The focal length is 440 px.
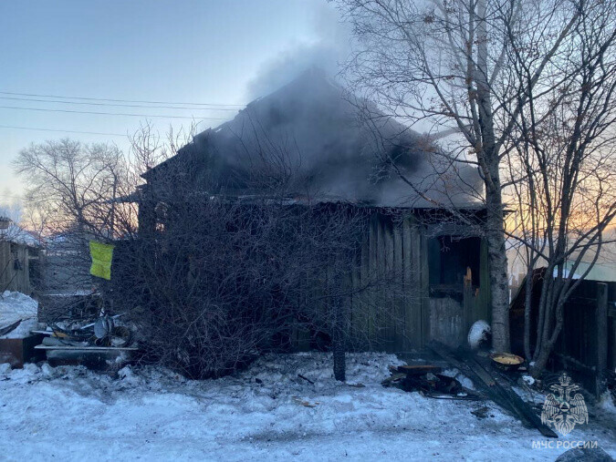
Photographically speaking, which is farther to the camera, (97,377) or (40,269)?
(40,269)

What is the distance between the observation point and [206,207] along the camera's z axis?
5672 mm

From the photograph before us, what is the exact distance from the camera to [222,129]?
29.4 feet

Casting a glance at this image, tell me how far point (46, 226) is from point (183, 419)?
3.84 m

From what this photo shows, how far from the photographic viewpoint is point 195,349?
5.74 meters

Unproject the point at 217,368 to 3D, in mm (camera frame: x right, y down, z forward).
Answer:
(-1174, 1791, 5754)

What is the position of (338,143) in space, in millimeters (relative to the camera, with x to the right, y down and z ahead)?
(612, -1779, 8992)

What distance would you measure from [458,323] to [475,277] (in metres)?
0.86

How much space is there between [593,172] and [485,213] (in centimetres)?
183

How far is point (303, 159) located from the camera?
27.8 ft

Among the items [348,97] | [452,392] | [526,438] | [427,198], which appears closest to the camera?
[526,438]

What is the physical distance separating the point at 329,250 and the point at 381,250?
153cm

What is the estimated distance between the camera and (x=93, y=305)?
22.2 feet

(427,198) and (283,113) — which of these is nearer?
(427,198)

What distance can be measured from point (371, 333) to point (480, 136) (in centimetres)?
360

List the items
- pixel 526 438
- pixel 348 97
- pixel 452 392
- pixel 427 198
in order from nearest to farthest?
1. pixel 526 438
2. pixel 452 392
3. pixel 427 198
4. pixel 348 97

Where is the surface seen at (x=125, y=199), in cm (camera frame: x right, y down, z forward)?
(-253, -44, 613)

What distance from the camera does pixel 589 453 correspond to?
3.56 meters

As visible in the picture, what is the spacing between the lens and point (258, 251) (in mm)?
5785

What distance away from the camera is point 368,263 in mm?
7406

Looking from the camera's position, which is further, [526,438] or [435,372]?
[435,372]

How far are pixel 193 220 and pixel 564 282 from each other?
17.0 feet

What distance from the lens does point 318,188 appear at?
23.4 feet
